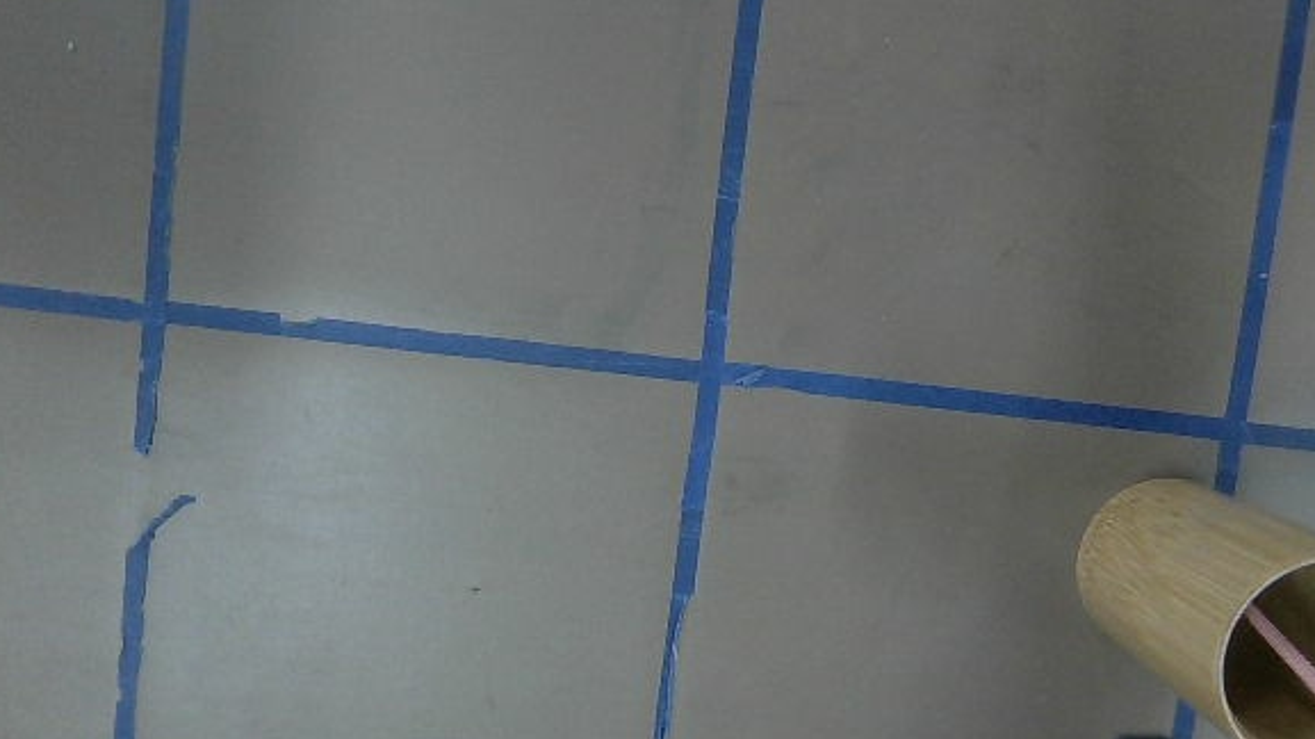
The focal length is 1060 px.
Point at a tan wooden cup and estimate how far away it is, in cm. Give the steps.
Position in the image: (1179, 557)
Opposite edges: (1215, 722), (1298, 527)
Apparent span = √((1298 - 1215)² + (722 - 527)²) = 212 px
Real span ≈ 7.7 cm
Distance from the camera = focal length × real span / apparent span = 1060 × 7.7 / 212 = 38.5 cm
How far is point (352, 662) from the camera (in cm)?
48.3
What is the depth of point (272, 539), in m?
0.48
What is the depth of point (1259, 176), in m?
0.47
